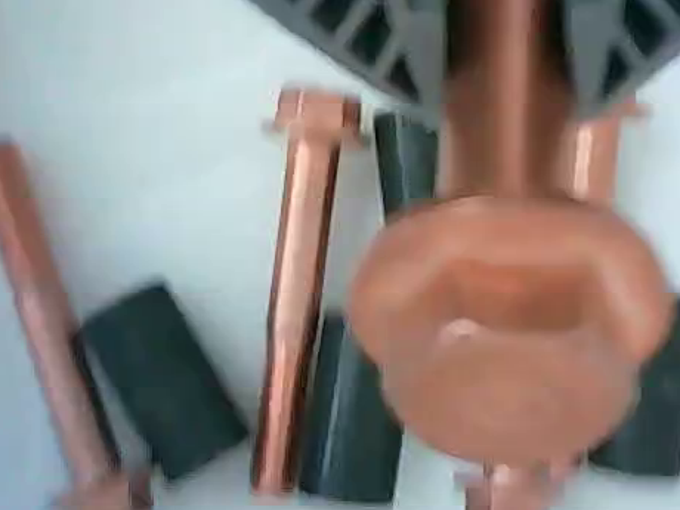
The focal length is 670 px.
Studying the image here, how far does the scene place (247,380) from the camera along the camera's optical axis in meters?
0.276

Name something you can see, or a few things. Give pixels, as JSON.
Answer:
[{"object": "copper-coloured hex-head bolt", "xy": [506, 231]}]

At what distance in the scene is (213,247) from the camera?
0.274m

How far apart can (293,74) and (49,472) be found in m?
0.195

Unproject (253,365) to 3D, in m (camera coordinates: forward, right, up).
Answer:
(0.276, -0.036, -0.046)

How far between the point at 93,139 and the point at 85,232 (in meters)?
0.038

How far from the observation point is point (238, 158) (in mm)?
270

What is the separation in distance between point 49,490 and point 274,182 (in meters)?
0.161

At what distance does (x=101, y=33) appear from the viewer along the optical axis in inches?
10.34

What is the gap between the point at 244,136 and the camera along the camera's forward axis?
26.9cm

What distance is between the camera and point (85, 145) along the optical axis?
0.270m

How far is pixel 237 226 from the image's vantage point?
0.273 metres

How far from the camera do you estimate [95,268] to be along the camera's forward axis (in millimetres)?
275

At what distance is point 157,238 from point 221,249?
2.7 centimetres

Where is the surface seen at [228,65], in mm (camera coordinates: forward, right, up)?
(265, -45, 75)
